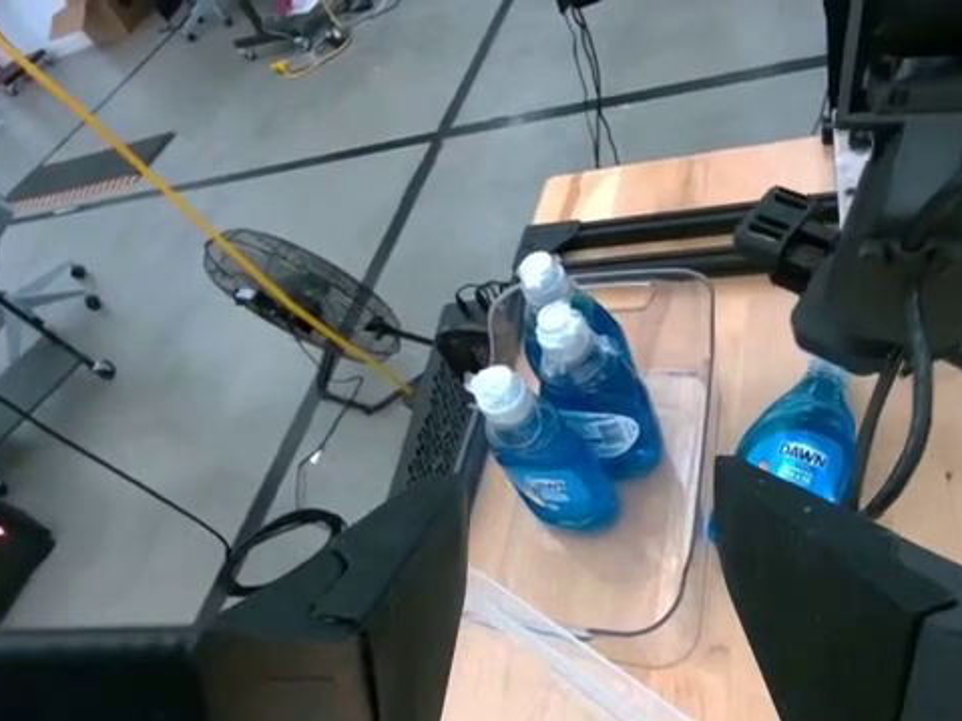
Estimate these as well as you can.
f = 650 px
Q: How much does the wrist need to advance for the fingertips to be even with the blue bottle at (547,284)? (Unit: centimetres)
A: Roughly 30.6 centimeters.
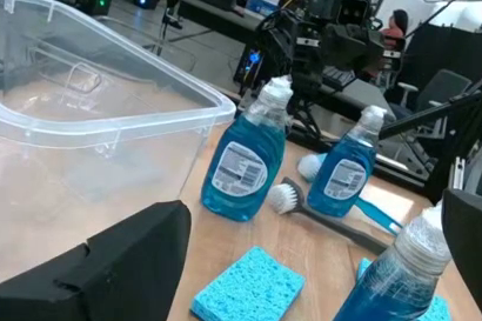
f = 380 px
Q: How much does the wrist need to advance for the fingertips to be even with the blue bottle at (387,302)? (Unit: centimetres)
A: Roughly 7.0 centimeters.
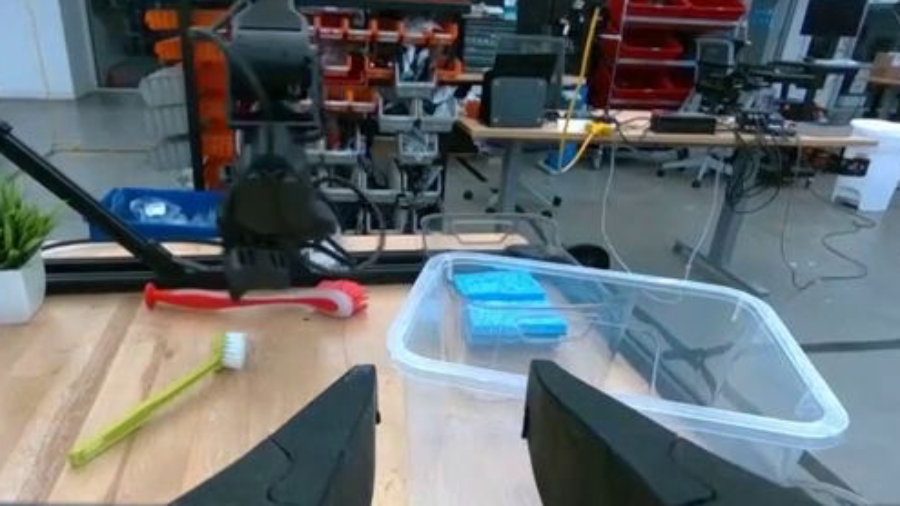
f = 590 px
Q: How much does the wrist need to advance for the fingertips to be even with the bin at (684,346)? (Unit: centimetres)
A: Roughly 33.1 centimeters.
